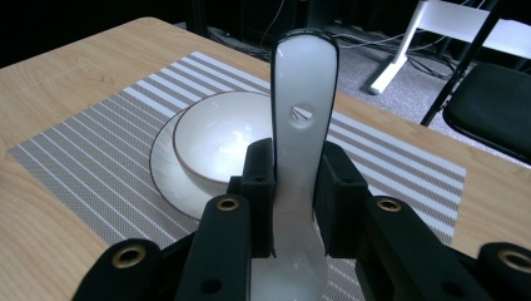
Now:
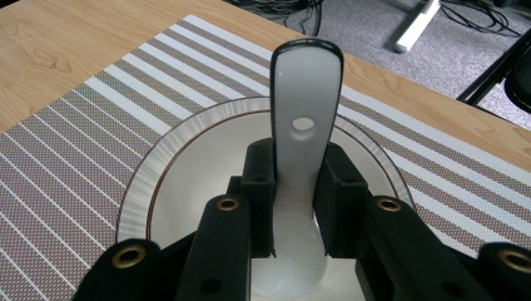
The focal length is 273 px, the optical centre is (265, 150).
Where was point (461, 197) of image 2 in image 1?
[366, 157]
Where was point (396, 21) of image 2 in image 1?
[370, 70]
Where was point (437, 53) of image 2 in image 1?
[406, 95]
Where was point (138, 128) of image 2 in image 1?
[159, 116]
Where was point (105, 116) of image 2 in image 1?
[137, 109]
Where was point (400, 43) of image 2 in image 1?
[373, 86]
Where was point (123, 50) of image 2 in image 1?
[149, 72]
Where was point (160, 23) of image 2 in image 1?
[175, 56]
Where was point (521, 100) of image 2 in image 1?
[456, 125]
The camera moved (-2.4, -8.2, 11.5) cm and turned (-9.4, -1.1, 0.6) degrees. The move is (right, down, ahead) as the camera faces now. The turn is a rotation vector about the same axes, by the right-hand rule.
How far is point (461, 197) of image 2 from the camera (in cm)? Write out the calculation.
Match in image 1: (366, 157)
Lens distortion: small
Without the rotation = (366, 157) rotated by (9.4, 1.1, -0.6) degrees = (373, 111)
Shift in x = 373 - 461 = -88 px
Pixels from centre = 373 - 265 = 108 px
Depth = (focal length * move right - pixels from centre * move ahead) / shift = (273 * (-2.4) - 108 * 11.5) / (-88) = (-655.2 - 1242) / (-88) = -1897.2 / (-88) = 21.6 cm
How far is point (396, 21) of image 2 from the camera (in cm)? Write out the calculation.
Match in image 1: (370, 70)
Lens distortion: small
Without the rotation = (370, 70) rotated by (9.4, 1.1, -0.6) degrees = (382, 16)
Shift in x = 382 - 396 = -14 px
Pixels from centre = 382 - 265 = 117 px
Depth = (focal length * move right - pixels from centre * move ahead) / shift = (273 * (-2.4) - 117 * 11.5) / (-14) = (-655.2 - 1345.5) / (-14) = -2000.7 / (-14) = 142.9 cm
